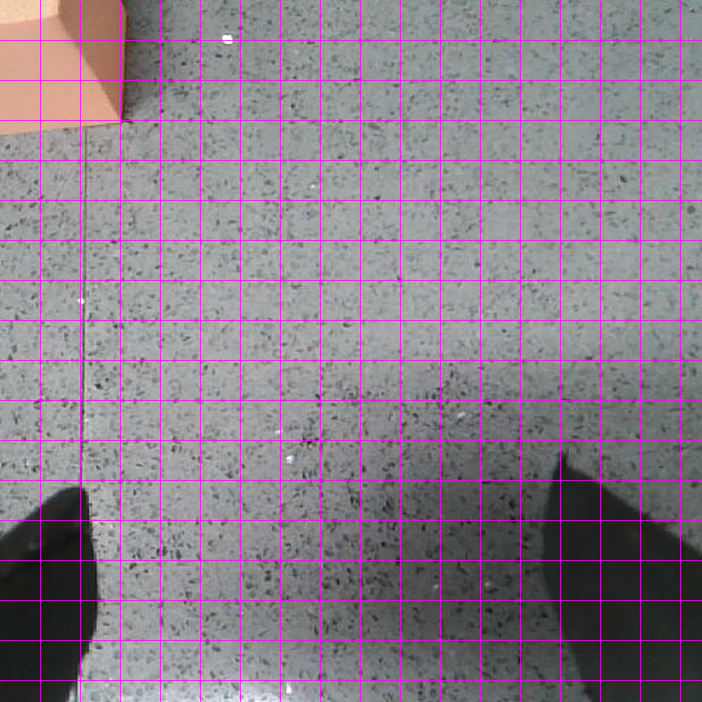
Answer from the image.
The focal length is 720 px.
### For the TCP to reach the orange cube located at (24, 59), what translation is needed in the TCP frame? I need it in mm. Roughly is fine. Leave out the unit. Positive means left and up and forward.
[111, 72, 193]

